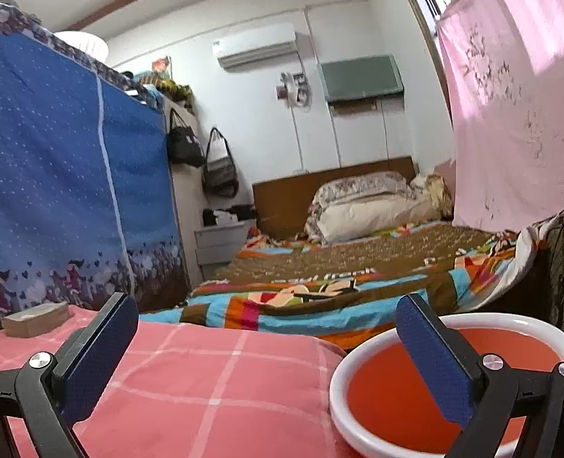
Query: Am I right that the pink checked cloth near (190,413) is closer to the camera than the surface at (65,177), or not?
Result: Yes.
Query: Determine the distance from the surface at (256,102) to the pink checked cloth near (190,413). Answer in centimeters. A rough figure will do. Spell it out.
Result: Two hundred seventy-nine centimetres.
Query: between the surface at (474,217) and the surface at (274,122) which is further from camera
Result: The surface at (274,122).
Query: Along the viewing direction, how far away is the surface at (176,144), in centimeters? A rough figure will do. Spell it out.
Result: Two hundred one centimetres.
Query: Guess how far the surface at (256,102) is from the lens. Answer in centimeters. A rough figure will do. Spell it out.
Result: Two hundred sixty-eight centimetres.
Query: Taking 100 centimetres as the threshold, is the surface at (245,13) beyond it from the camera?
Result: Yes.
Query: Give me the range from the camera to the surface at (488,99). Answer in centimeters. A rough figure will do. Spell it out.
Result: One hundred sixteen centimetres.
